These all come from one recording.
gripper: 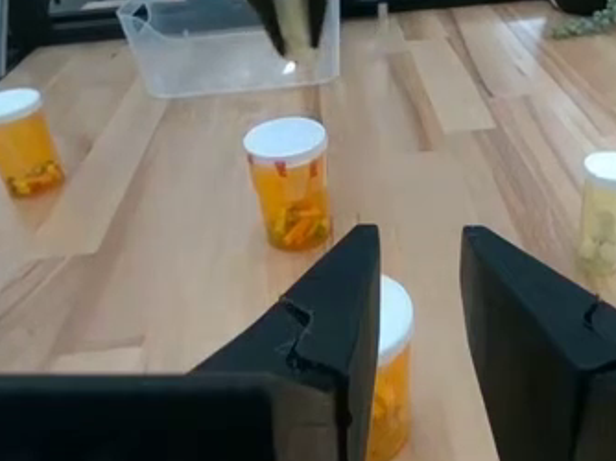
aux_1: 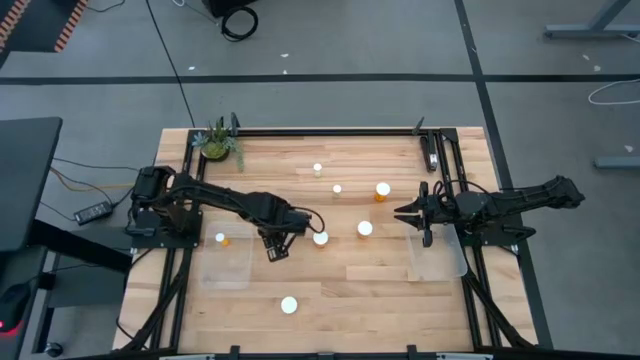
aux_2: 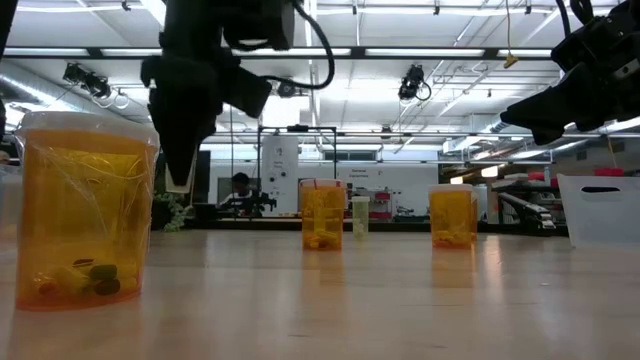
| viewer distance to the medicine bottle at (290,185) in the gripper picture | 0.320 m. |
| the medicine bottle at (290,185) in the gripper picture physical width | 0.039 m. |
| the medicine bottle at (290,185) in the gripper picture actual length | 0.076 m. |
